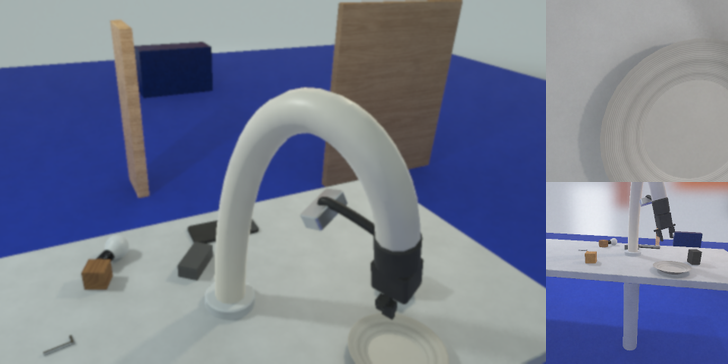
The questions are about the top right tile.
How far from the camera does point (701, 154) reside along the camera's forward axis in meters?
0.281

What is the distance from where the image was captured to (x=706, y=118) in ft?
0.898

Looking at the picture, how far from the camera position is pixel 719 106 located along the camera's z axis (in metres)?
0.273

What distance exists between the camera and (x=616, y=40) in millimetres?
253

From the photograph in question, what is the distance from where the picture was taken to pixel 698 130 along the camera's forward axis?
0.276 metres
